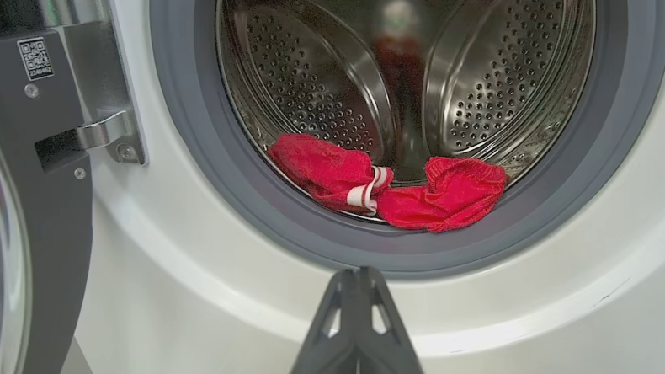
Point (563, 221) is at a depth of 0.301 m.
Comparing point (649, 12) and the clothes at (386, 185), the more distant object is the clothes at (386, 185).
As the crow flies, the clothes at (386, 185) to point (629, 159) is 0.201 m.
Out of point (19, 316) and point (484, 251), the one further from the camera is point (484, 251).
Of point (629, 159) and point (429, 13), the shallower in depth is point (629, 159).
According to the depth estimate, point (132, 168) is 0.324 m from the camera.
